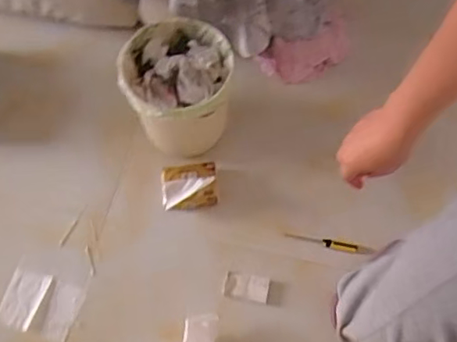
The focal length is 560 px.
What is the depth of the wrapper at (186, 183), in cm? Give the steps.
Edge pixels: (161, 186), (216, 186)
True span ≈ 12.8 cm
Span in the image = 216 - 161 = 55 px
Distance from the camera = focal length × true span / span in the image = 560 × 12.8 / 55 = 130.3 cm
